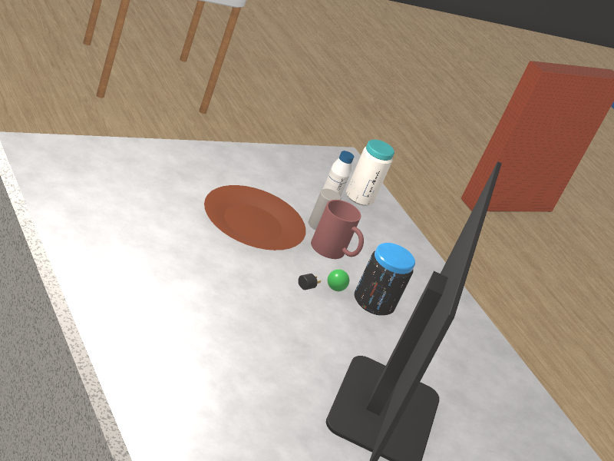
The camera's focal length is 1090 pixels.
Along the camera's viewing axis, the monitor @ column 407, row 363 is 177 centimeters out.
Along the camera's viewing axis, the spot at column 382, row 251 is 204 centimeters out.
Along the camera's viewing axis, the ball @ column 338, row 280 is 207 centimeters out.
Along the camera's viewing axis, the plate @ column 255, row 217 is 221 centimeters out.
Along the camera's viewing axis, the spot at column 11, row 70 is 375 centimeters out.
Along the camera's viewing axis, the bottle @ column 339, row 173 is 234 centimeters out.
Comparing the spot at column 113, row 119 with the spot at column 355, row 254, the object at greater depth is the spot at column 113, row 119.
